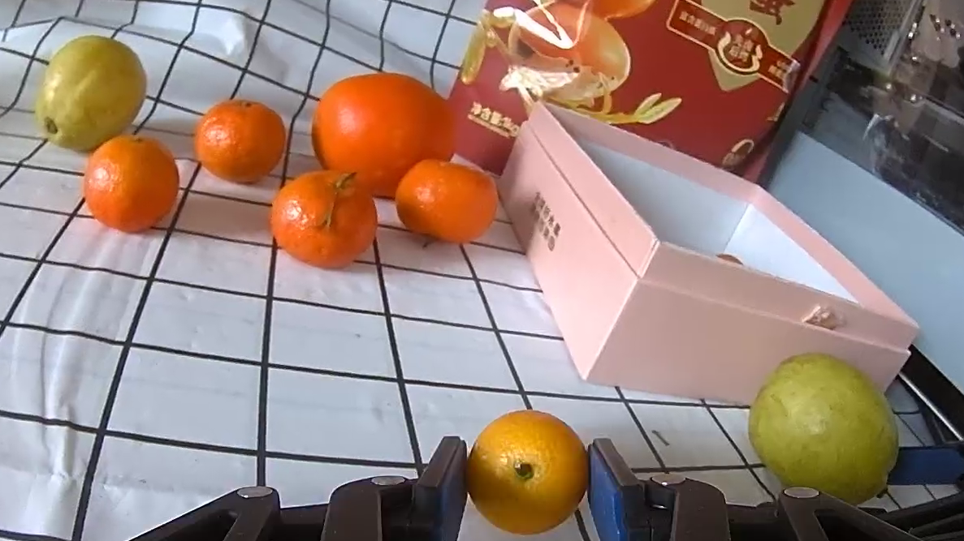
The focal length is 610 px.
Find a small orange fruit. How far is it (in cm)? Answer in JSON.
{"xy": [323, 216], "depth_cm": 22.8}
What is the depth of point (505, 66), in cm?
40.8
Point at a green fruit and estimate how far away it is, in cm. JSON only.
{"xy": [824, 431], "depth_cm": 20.8}
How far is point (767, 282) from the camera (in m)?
0.243
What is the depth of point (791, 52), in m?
0.399
